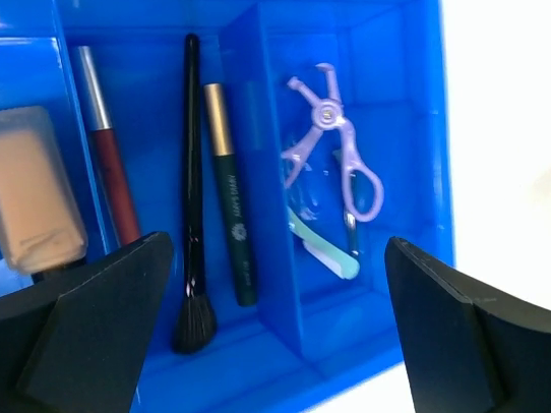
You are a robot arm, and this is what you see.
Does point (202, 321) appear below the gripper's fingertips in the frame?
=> yes
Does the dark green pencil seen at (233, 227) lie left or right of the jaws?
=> left
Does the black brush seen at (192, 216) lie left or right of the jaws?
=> left
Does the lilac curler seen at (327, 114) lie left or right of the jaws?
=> right
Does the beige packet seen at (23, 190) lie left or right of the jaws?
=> left
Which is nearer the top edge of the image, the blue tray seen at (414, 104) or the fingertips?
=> the blue tray seen at (414, 104)
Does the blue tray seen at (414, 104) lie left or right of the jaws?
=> right
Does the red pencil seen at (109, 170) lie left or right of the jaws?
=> left
